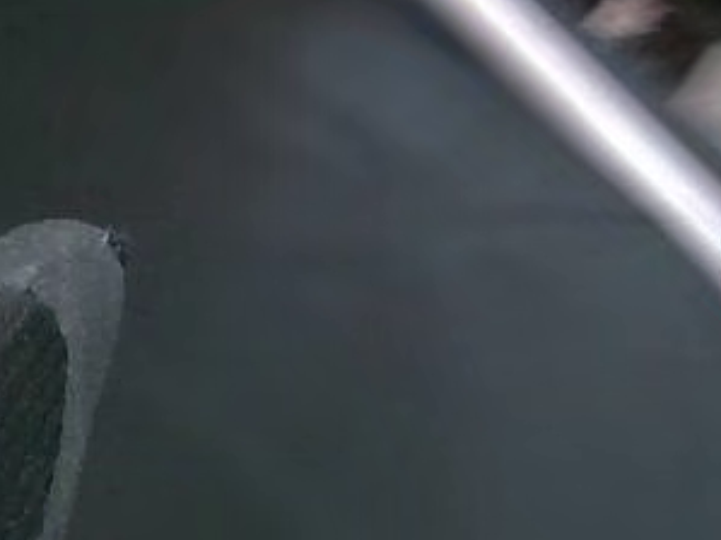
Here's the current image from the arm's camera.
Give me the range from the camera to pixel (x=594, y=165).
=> 65.1 centimeters
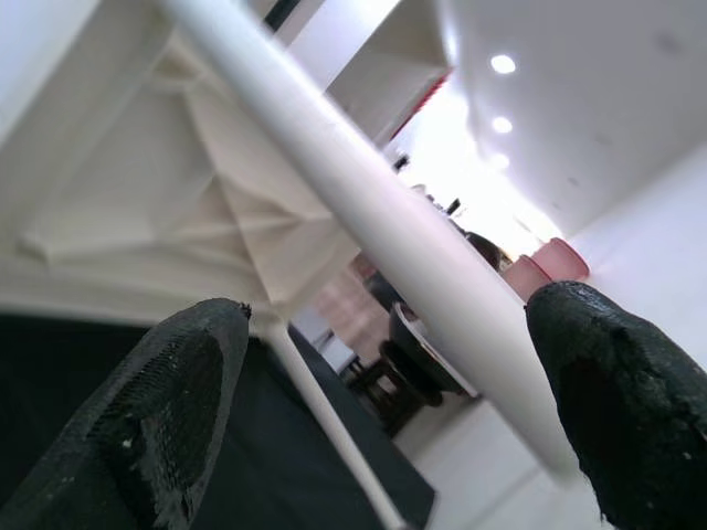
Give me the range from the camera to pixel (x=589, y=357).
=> 7.6 centimeters
